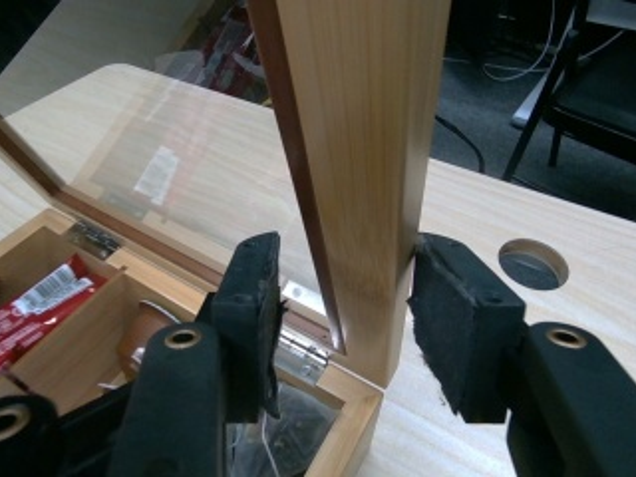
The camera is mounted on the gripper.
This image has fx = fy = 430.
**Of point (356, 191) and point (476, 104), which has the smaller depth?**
Point (356, 191)

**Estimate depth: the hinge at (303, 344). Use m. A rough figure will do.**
0.20m

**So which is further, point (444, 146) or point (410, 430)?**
Point (444, 146)

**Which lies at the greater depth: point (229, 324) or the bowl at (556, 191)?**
This image doesn't seem to have a bowl in it.

